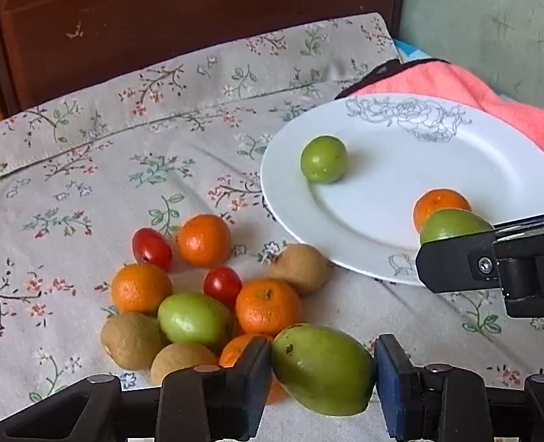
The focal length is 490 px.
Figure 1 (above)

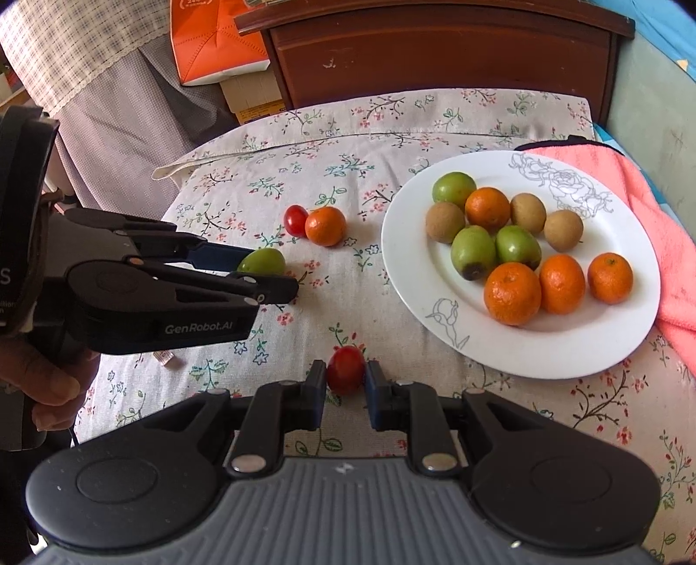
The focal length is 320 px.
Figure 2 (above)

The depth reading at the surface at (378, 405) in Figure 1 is 20.1 centimetres.
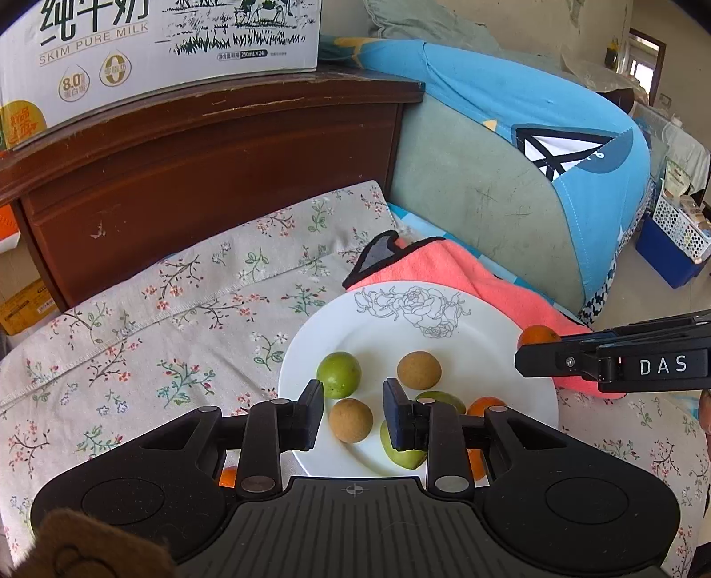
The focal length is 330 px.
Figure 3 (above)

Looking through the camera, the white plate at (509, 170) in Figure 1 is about 31.2 centimetres away.
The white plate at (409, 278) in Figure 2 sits 18.8 centimetres from the camera.
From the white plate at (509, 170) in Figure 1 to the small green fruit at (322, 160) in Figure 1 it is 13.6 centimetres.
